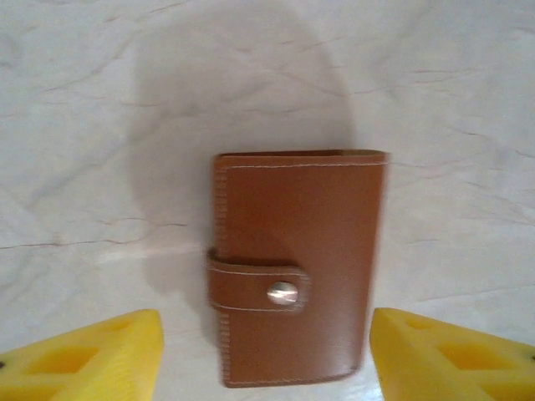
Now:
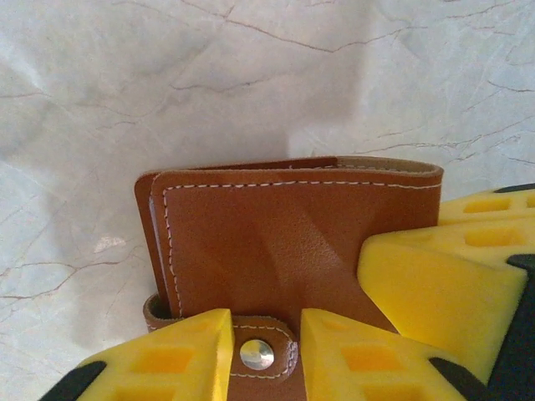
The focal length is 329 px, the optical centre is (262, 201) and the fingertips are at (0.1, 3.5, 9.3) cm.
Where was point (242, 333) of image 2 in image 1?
[269, 279]
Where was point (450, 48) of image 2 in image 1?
[419, 100]
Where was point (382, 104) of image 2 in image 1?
[375, 132]
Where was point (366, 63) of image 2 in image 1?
[365, 105]
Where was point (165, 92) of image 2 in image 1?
[238, 112]
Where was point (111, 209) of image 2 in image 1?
[186, 185]
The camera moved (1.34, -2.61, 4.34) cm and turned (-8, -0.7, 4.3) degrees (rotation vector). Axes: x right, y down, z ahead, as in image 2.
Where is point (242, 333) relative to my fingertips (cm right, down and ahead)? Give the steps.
In image 1: (269, 279)
Lens distortion: small
Without the rotation = (269, 279) rotated by (8, 0.7, -4.3) degrees = (277, 231)
Parallax in y = 231 - 333 = -102 px
Pixels from centre = 231 - 201 = 30 px
Depth = (focal length * move down - pixels from centre * move ahead) / parallax = (329 * (-2.61) - 30 * 4.34) / (-102) = (-858.69 - 130.2) / (-102) = -988.89 / (-102) = 9.7 cm
Right of the camera = (x - centre x) * depth / focal length = (242 - 262) * 9.7 / 329 = -0.6 cm
Down from the camera = (y - centre y) * depth / focal length = (333 - 201) * 9.7 / 329 = 3.9 cm
Offset = (right, down, depth) - fingertips = (-0.6, 3.9, 9.7) - (0.1, 3.5, 9.3) = (-0.7, 0.4, 0.4) cm
Is that point where the fingertips would close? yes
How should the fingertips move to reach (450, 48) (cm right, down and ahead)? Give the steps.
In image 1: (419, 100)
Lens distortion: small
Without the rotation = (419, 100) rotated by (8, 0.7, -4.3) degrees = (423, 34)
Parallax in x = 423 - 450 = -27 px
Pixels from centre = 423 - 262 = 161 px
Depth = (focal length * move right - pixels from centre * move ahead) / parallax = (329 * 1.34 - 161 * 4.34) / (-27) = (440.86 - 698.74) / (-27) = -257.88 / (-27) = 9.6 cm
Right of the camera = (x - centre x) * depth / focal length = (450 - 262) * 9.6 / 329 = 5.5 cm
Down from the camera = (y - centre y) * depth / focal length = (48 - 201) * 9.6 / 329 = -4.5 cm
Offset = (right, down, depth) - fingertips = (5.5, -4.5, 9.6) - (0.1, 3.5, 9.3) = (5.4, -8.0, 0.3) cm
Is that point where the fingertips would close? no
